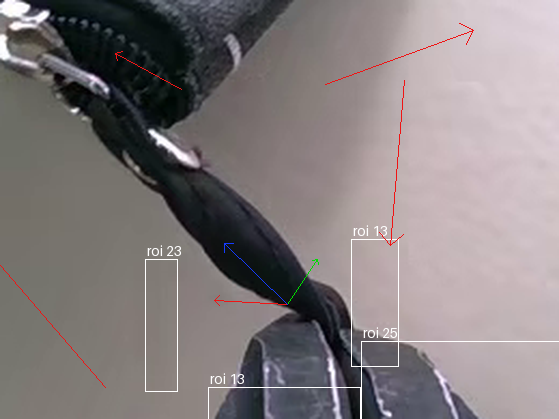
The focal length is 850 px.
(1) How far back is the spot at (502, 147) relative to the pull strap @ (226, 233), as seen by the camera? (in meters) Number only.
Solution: 0.062
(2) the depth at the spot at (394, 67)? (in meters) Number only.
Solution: 0.161
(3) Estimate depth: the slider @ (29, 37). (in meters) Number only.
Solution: 0.098
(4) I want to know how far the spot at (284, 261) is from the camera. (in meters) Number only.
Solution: 0.092
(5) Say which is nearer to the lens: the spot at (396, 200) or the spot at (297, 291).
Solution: spot at (297, 291)
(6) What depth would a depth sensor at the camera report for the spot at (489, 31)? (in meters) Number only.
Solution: 0.166
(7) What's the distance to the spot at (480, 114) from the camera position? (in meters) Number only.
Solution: 0.156
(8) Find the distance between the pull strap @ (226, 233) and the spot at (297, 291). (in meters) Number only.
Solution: 0.010
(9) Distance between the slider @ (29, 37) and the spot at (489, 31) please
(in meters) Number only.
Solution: 0.098
